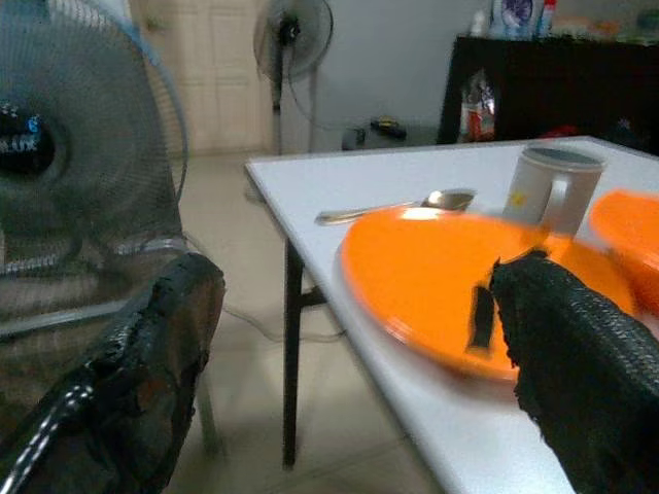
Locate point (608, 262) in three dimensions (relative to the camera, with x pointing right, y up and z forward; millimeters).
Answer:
(238, -17, 354)

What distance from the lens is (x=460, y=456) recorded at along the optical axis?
0.733 ft

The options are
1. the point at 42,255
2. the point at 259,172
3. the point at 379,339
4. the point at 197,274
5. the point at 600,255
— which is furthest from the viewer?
the point at 42,255

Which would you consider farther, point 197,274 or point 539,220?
point 539,220

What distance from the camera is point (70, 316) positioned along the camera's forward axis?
65.5 cm

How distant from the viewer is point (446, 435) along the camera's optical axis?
0.768ft

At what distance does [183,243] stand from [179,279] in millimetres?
816

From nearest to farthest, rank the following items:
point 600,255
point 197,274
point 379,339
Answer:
point 197,274 < point 379,339 < point 600,255

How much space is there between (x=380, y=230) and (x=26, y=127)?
0.49m

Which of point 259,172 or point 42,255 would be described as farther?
point 42,255

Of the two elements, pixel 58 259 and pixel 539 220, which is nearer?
pixel 539 220

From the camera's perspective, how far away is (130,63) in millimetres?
572

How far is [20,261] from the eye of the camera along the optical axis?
692 mm

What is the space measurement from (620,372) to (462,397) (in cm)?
21.3

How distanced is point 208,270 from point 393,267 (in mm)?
280

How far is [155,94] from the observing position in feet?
1.97

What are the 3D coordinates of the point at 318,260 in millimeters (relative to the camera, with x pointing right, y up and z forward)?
(-10, -16, 375)

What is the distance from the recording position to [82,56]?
55.4 centimetres

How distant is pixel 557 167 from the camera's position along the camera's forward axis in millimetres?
388

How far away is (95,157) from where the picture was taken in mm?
593

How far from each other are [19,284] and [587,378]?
880 millimetres

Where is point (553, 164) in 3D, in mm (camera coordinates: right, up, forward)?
(213, 75, 395)

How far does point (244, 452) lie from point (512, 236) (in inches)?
29.58
